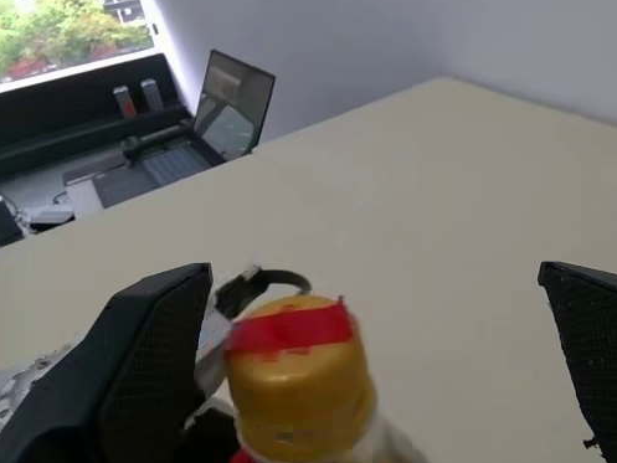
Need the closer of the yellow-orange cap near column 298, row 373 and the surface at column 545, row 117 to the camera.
yellow-orange cap near column 298, row 373
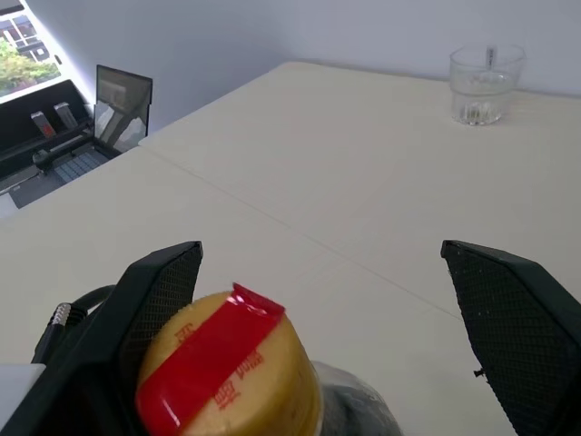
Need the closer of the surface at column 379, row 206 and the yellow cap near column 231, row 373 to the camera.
yellow cap near column 231, row 373
